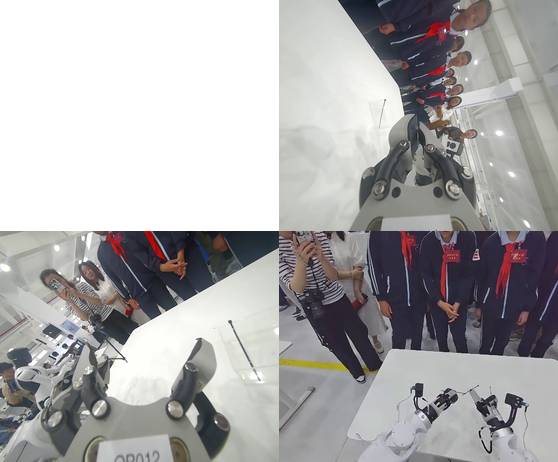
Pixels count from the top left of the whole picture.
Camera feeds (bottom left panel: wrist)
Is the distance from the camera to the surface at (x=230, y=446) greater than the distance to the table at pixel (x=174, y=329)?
no
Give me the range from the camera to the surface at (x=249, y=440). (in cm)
11.3 centimetres
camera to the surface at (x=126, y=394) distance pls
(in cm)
34.0 centimetres
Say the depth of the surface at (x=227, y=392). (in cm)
15.5 centimetres
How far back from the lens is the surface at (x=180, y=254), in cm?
62.2 centimetres
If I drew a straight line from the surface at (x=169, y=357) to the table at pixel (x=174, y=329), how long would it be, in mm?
117 millimetres
